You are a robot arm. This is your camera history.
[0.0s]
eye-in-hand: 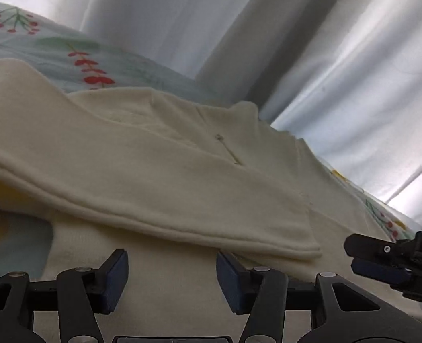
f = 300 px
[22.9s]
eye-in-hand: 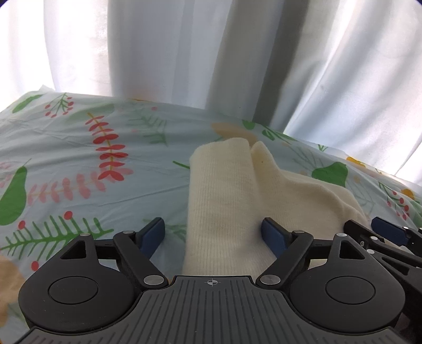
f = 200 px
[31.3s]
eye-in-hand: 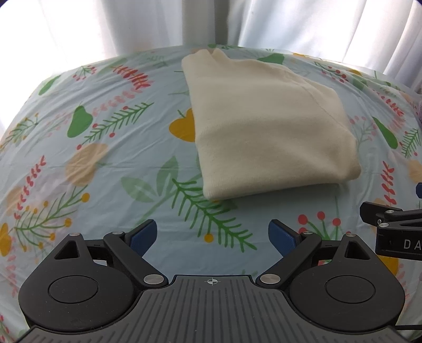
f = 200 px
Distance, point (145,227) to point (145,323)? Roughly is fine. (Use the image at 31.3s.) 8 cm.
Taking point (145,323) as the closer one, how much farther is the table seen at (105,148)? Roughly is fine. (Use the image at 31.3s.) 23 cm.
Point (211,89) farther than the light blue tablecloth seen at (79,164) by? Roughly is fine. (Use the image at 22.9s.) 10 cm.
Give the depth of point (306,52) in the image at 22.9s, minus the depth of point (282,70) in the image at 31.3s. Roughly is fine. -7 cm.
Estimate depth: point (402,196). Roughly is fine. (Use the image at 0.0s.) 58 cm.
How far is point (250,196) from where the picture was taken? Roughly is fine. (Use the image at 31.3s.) 23 cm.
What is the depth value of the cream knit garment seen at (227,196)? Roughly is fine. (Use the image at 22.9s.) 14 cm.
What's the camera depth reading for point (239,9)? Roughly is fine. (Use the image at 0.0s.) 36 cm.
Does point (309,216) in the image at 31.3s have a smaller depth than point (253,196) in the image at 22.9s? No.
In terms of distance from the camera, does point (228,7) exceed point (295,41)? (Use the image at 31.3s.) No.
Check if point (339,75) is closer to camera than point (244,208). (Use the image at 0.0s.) No.
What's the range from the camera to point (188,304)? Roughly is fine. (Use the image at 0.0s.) 17 cm.
